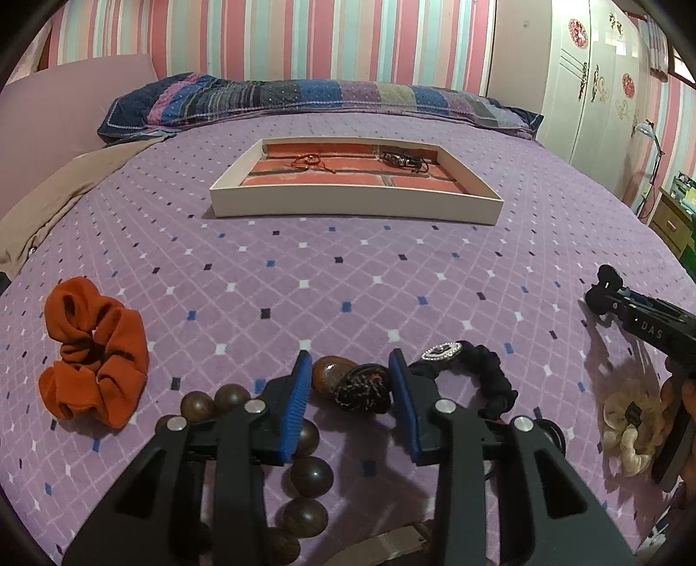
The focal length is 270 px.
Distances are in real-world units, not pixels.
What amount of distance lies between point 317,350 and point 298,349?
0.011 metres

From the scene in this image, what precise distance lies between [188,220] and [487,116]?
4.664ft

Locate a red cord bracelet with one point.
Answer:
(309, 161)

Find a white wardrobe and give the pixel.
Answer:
[595, 79]

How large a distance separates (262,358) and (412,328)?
95 mm

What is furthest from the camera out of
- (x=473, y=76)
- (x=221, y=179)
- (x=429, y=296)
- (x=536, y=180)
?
(x=473, y=76)

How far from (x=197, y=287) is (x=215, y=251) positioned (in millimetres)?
46

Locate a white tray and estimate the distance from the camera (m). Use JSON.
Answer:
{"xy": [357, 203], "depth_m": 0.268}

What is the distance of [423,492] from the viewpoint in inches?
3.76

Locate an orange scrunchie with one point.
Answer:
(94, 352)

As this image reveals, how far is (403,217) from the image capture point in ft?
0.920

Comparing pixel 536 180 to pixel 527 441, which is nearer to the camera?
pixel 527 441

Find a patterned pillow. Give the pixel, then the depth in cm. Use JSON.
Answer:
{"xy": [305, 99], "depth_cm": 86.6}

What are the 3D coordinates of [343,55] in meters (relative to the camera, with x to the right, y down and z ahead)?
(-0.028, -1.411, 1.196)

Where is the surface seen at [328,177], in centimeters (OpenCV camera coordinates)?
(-2.8, -15.2, 35.6)

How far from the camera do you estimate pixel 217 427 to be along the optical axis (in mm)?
63

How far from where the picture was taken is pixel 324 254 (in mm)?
221

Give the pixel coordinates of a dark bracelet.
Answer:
(402, 159)

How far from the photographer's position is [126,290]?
17.2 cm

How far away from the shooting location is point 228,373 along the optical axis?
13.7 centimetres

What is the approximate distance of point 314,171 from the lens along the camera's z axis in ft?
1.216

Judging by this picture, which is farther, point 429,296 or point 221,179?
point 221,179

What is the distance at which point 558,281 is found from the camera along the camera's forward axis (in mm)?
216
